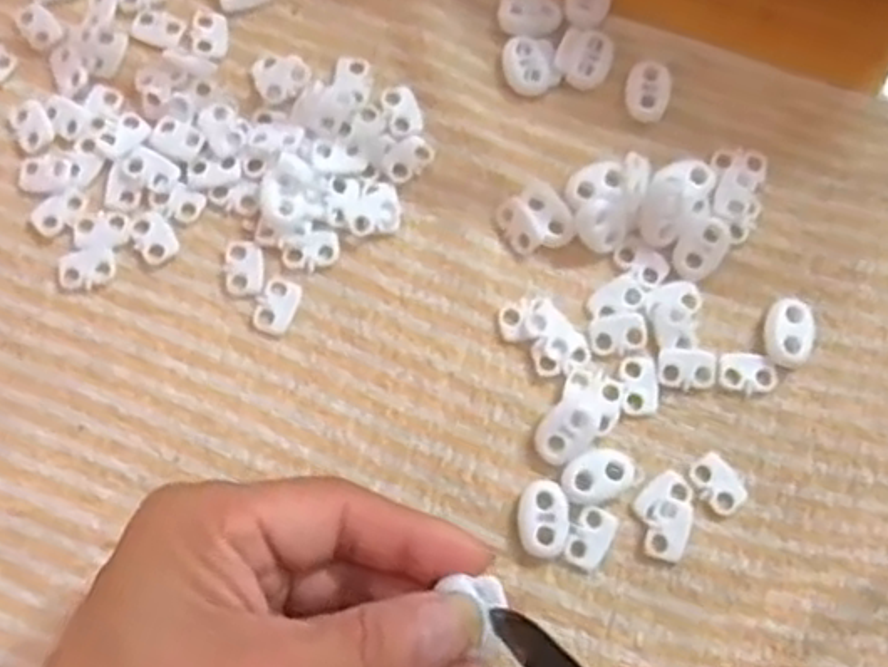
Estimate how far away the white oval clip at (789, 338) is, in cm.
33.4
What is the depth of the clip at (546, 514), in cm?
31.5
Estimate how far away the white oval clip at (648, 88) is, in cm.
35.8
